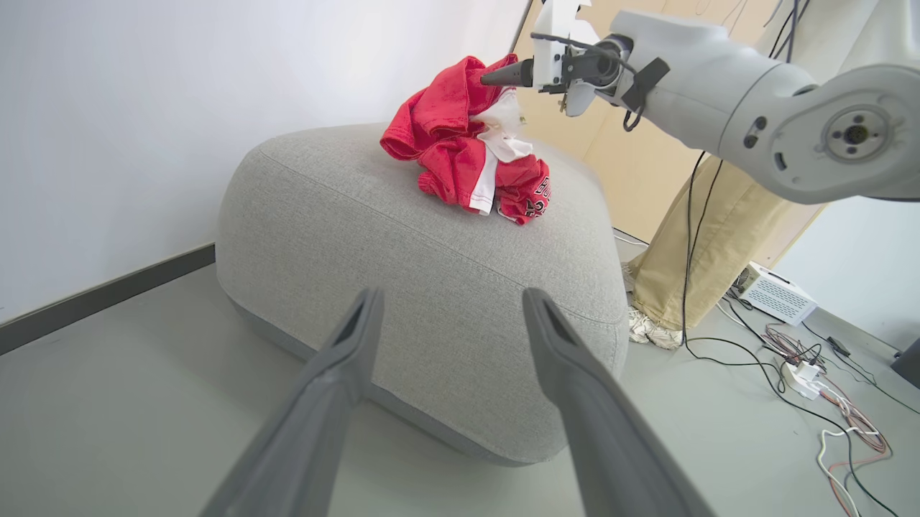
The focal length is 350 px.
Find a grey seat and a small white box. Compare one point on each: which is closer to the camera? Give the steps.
Grey seat: pixel (333, 228), depth ≈ 42.1 cm
Small white box: pixel (774, 295), depth ≈ 187.3 cm
Comparison: 42.1 < 187.3
Answer: grey seat
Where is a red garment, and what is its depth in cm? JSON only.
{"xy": [429, 135], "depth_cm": 43.0}
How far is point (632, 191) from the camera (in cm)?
209.4
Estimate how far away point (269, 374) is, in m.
0.58
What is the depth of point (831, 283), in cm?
212.0
